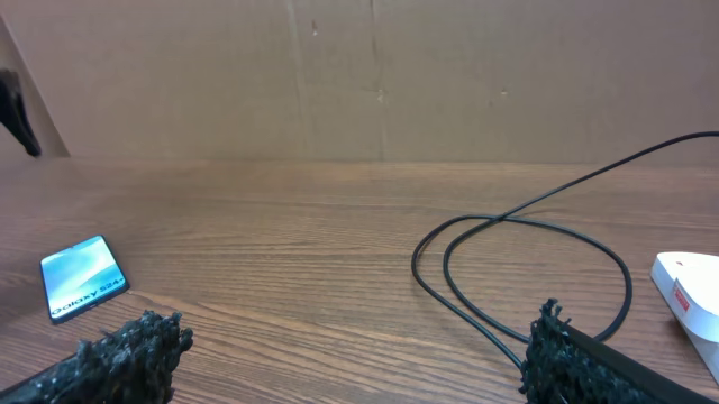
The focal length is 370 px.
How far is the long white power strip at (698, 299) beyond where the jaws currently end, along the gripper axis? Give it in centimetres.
It's 12.9 cm.

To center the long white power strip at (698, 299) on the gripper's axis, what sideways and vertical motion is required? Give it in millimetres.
To center the long white power strip at (698, 299) on the tool axis, the gripper moves 235 mm to the right and 94 mm down.

